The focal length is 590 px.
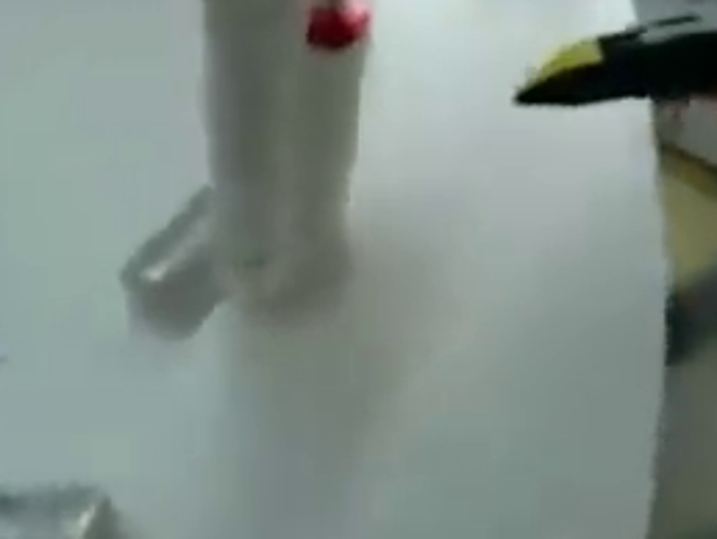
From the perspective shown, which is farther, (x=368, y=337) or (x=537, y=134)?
(x=537, y=134)

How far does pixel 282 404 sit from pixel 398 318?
0.246 ft

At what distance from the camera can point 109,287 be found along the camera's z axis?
0.905 ft

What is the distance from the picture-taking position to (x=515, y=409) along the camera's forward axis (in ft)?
0.85

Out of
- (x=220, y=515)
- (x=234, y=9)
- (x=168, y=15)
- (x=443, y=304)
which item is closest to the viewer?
(x=234, y=9)

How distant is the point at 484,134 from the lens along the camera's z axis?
422mm

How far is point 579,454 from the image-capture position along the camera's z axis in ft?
0.81

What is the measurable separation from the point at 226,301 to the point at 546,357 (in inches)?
6.31

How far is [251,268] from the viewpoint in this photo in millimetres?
255

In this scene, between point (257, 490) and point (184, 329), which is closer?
point (257, 490)

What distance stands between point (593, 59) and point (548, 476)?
7.37 inches

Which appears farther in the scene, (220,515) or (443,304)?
(443,304)

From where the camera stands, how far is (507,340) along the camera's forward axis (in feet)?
0.95

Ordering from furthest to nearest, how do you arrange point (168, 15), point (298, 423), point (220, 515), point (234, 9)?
point (168, 15), point (298, 423), point (220, 515), point (234, 9)

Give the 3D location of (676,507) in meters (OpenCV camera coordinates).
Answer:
(0.157, 0.110, 0.238)

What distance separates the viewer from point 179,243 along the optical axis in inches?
10.35

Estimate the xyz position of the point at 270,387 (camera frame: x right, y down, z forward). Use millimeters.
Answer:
(-38, 51, 251)

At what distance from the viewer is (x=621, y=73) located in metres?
0.24

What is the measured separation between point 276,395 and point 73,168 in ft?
0.67

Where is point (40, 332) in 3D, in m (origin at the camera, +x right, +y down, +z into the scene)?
(-0.150, 0.029, 0.250)

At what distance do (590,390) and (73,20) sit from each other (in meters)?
0.54

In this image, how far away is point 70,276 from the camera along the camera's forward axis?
0.905ft

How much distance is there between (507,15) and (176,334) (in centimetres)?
55.7
